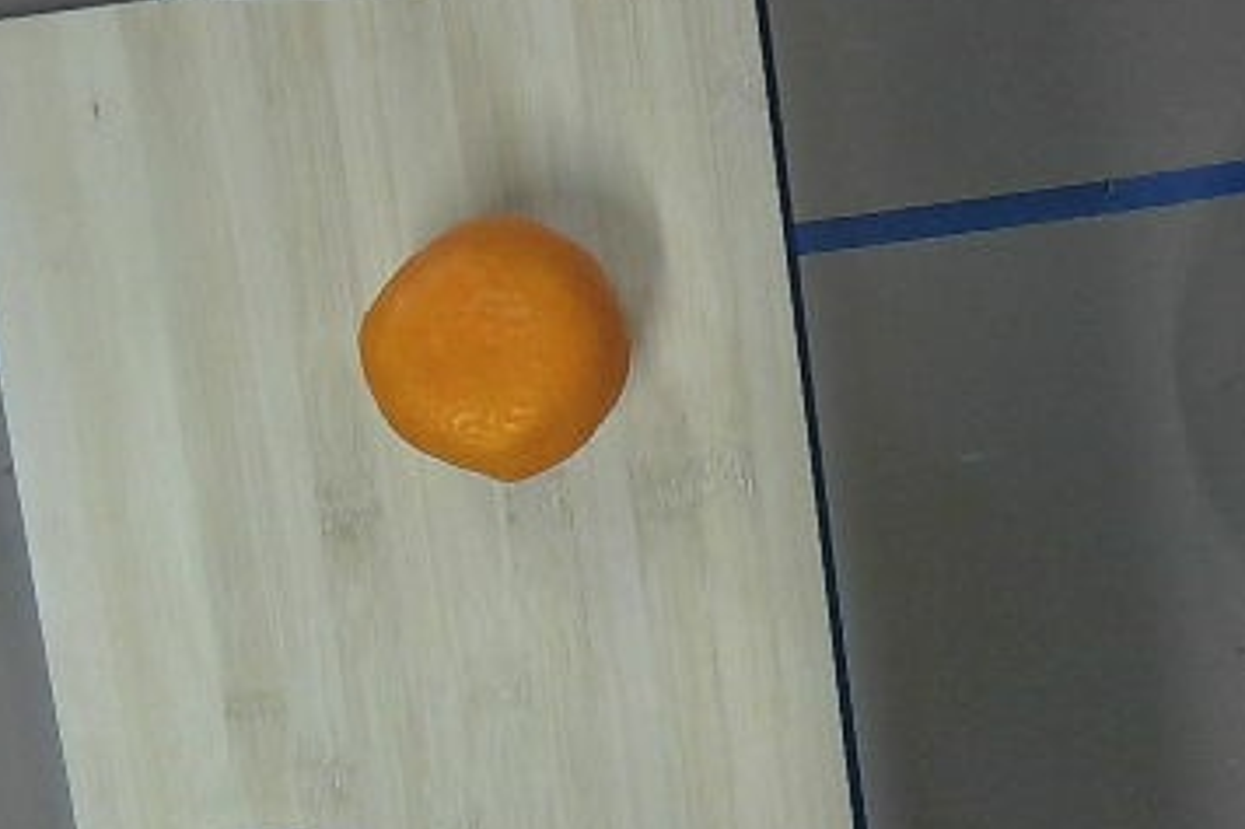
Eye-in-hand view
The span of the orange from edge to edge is 7.3 cm.
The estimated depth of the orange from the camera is 42.9 cm.
